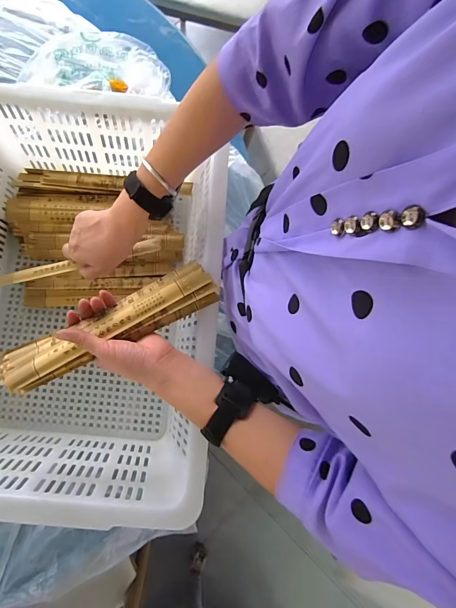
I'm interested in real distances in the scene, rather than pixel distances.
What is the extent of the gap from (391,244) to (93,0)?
2.933 feet

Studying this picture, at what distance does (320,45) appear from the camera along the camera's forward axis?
0.263 m

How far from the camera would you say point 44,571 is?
0.576 metres

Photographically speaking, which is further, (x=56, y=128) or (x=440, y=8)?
(x=56, y=128)

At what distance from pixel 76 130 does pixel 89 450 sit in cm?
48.2

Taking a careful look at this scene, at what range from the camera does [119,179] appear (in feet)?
1.933

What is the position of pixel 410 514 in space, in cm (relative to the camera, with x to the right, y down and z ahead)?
(10.8, 12.7, 24.2)

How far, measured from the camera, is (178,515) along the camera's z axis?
417 mm

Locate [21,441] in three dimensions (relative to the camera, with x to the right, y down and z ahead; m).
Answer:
(-0.316, 0.204, 0.518)

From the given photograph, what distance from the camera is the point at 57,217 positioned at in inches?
22.35

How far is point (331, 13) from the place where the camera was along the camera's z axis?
9.55 inches

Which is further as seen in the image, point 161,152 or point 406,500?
point 161,152

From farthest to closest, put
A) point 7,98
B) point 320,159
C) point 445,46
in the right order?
point 7,98 > point 320,159 > point 445,46

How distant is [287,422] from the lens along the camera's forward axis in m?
0.408

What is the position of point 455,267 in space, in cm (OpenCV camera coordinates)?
(10.5, -1.9, 18.0)

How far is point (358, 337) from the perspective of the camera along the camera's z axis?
0.225m

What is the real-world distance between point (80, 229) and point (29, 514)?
335mm

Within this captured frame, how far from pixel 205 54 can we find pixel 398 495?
159.3 cm

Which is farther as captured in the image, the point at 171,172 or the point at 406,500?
the point at 171,172

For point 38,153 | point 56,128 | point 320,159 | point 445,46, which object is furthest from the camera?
point 38,153

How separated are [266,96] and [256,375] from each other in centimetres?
30.1

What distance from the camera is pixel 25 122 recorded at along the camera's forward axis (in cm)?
49.1

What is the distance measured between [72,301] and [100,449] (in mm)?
242
